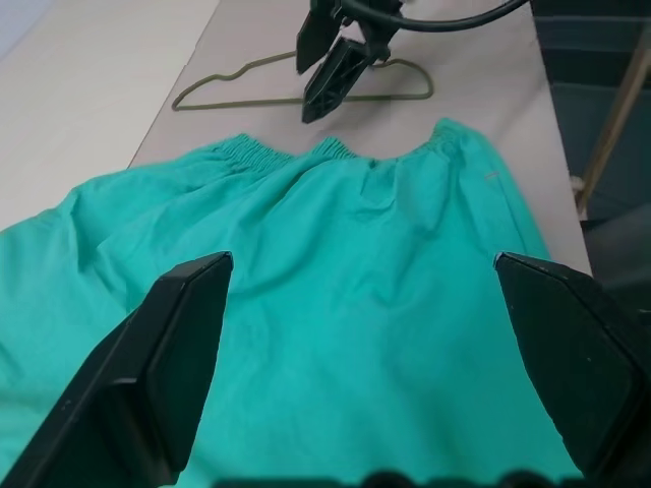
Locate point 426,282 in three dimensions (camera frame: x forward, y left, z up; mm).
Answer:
(238, -60, -21)

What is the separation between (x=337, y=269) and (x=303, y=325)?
41 millimetres

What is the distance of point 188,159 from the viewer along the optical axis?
362 mm

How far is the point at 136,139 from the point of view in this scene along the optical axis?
16.39 inches

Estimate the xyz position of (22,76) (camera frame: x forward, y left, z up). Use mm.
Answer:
(583, 446, 254)

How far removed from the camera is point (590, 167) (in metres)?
0.870

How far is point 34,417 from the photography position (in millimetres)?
244

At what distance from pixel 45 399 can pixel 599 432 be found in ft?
0.969

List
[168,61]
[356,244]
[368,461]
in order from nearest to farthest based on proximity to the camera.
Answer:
[368,461] < [356,244] < [168,61]

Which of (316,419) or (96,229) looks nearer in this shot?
(316,419)

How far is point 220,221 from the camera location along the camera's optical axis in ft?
0.951

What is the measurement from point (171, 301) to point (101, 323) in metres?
0.243

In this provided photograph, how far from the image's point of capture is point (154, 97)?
1.492ft

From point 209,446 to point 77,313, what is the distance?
14.8 cm

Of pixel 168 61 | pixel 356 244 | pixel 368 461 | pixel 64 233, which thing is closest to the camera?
pixel 368 461

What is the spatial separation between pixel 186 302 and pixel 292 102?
341 millimetres

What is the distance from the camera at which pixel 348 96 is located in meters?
0.363

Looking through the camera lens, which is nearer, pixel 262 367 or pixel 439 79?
pixel 262 367

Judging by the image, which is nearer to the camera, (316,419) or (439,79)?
(316,419)

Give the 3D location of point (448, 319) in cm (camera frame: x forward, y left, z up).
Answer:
(22.4, -6.9, -4.0)

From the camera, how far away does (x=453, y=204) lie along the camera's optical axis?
26.2 cm

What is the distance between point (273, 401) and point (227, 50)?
16.29 inches

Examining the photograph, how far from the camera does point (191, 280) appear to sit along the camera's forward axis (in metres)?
0.079
